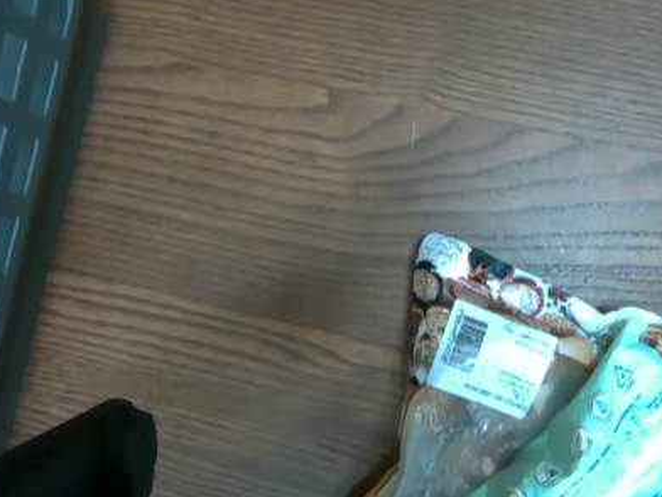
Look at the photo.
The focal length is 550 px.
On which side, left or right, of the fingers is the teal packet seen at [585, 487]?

right

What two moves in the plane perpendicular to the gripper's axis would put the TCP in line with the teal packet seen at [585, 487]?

0.072m to the right / 0.116m down

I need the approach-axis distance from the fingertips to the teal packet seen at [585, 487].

roughly 0.084m

